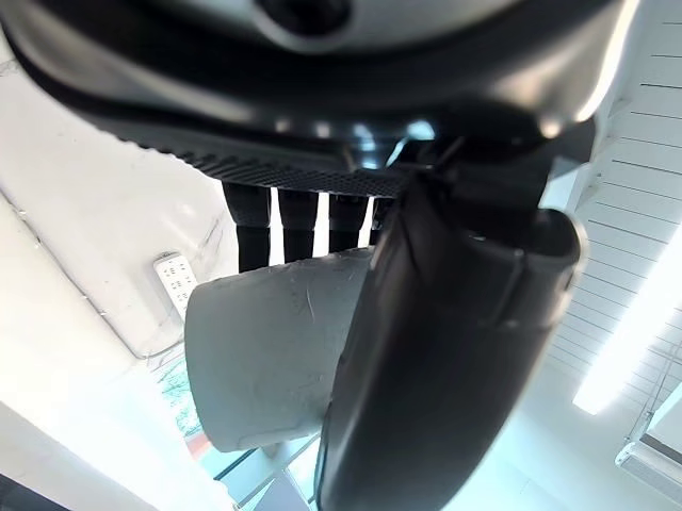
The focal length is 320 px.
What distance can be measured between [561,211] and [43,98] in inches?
30.90

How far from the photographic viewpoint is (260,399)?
0.09m

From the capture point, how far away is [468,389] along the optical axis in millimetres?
53

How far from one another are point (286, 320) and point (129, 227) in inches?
30.32

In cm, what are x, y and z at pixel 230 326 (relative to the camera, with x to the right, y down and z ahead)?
(-3.8, 1.8, 9.9)

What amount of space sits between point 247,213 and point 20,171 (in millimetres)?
704

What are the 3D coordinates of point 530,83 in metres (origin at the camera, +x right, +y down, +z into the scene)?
(0.024, -0.025, 0.044)

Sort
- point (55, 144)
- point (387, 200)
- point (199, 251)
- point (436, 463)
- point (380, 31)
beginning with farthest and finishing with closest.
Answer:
point (199, 251) → point (55, 144) → point (387, 200) → point (436, 463) → point (380, 31)

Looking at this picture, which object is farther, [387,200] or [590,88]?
[387,200]

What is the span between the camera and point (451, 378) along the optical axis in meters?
0.05

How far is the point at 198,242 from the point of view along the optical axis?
815mm

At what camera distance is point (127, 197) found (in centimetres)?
67.5

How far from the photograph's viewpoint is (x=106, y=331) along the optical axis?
0.72 m

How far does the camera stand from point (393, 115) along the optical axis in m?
0.05

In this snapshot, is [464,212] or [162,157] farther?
[162,157]

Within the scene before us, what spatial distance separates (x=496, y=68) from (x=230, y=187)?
91 millimetres

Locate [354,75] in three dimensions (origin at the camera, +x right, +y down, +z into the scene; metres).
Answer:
(0.000, -0.026, 0.044)

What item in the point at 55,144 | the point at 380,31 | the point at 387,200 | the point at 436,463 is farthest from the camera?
the point at 55,144

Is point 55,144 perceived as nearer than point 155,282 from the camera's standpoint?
Yes

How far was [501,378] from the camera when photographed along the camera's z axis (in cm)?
5.2

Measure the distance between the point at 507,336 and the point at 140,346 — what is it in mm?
981

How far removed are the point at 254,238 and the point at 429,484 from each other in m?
0.11

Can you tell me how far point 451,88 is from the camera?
0.04 meters
